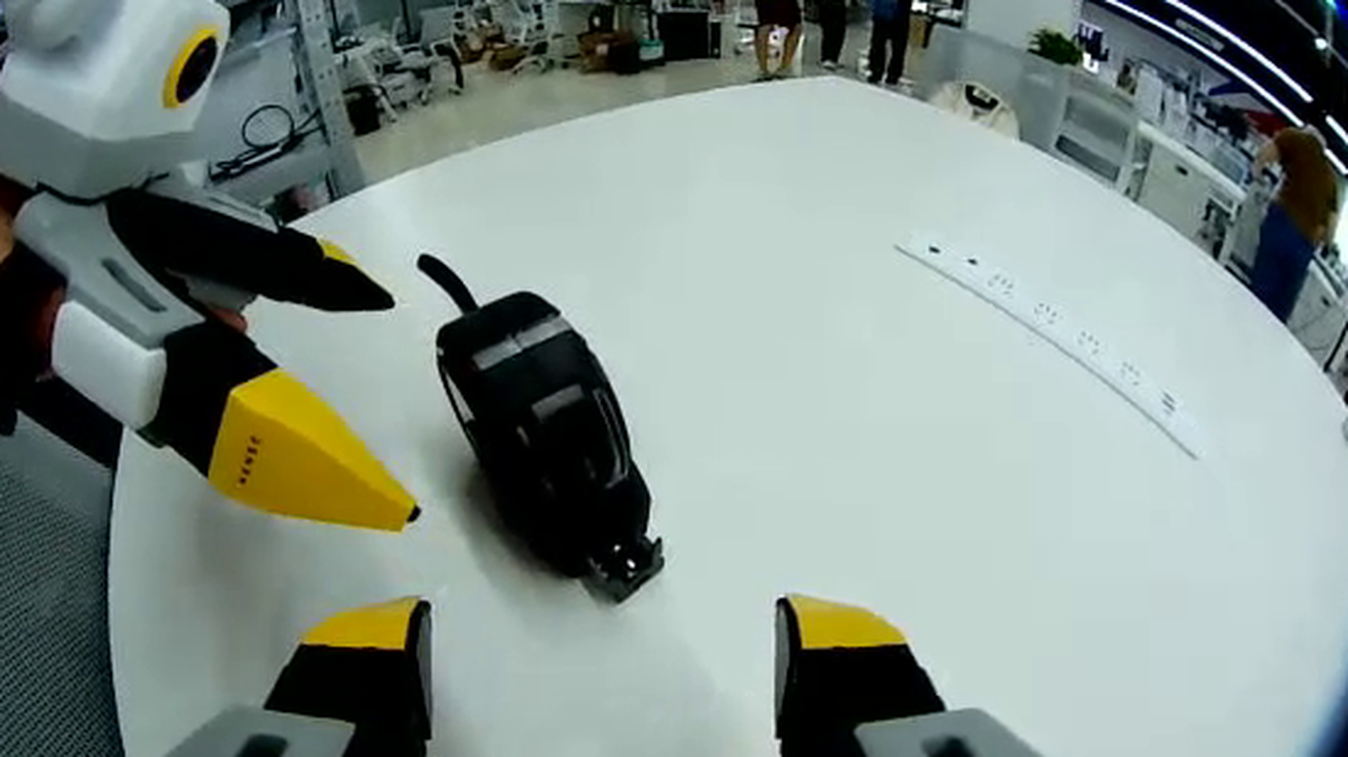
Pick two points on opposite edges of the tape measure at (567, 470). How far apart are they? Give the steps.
Real size ≈ 11.4 cm
Endpoints: (485, 305), (629, 592)
Size in the image = sqrt((629 - 485)^2 + (592 - 305)^2) = 321 px
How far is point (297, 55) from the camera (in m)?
0.83
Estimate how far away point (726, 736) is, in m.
0.14
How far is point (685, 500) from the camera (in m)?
0.21
